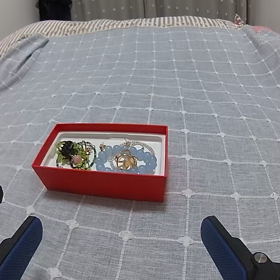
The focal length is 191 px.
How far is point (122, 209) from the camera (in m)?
0.245
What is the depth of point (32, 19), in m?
1.747
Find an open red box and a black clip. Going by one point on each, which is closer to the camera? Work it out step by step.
Open red box: at (104, 185), depth ≈ 23.8 cm
Black clip: at (71, 152), depth ≈ 26.8 cm
Depths: 23.8 < 26.8
Closer: open red box
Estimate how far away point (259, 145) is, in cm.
29.4
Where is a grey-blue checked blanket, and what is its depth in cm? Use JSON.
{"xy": [221, 108], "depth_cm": 39.2}
